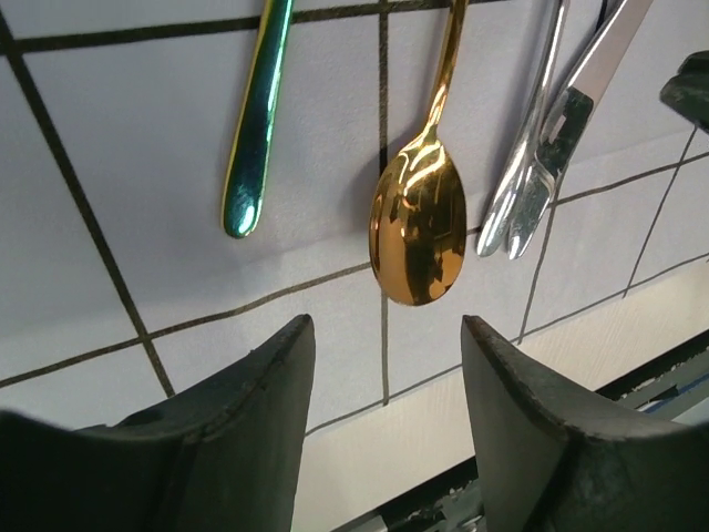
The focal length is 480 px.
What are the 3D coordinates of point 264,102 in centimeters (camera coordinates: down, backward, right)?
(-4.1, -12.1, -2.2)

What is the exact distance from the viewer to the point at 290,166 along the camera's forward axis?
5.39 inches

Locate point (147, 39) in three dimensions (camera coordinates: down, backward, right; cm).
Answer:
(-4.9, -10.6, -4.4)

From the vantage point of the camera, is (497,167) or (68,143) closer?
(68,143)

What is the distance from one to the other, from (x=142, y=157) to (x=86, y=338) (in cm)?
5.7

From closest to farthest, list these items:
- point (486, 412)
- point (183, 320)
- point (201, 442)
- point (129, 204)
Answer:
point (201, 442) → point (486, 412) → point (129, 204) → point (183, 320)

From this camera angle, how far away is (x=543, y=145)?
6.74 inches

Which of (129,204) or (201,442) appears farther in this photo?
(129,204)

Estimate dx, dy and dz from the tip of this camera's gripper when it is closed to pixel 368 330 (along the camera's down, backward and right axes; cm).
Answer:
(0.8, -4.3, -0.5)

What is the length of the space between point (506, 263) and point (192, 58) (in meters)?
0.149

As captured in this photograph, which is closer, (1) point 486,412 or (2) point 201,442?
(2) point 201,442

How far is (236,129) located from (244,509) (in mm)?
88

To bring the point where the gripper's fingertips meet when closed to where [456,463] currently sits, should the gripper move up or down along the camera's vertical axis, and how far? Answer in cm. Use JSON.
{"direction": "down", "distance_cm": 11.3}

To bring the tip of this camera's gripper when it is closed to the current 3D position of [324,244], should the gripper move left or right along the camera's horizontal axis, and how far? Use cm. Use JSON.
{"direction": "left", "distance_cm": 2.0}

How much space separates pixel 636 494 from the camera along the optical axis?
4.6 centimetres

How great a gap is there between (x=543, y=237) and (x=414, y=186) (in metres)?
0.093

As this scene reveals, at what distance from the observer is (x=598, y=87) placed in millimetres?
166

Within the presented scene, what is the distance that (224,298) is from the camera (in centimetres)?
15.3

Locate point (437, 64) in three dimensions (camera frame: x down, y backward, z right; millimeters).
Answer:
(-59, -137, 24)

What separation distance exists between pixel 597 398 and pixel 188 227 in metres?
0.109

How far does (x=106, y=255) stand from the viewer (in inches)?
5.10

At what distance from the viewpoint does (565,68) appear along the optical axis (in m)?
0.158

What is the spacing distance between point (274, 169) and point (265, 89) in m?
0.023

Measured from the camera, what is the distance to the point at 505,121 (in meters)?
0.160

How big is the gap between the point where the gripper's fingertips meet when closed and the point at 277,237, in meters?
0.043

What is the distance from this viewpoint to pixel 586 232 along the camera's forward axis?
0.722ft

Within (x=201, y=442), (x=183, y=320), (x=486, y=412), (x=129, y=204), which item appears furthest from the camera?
(x=183, y=320)
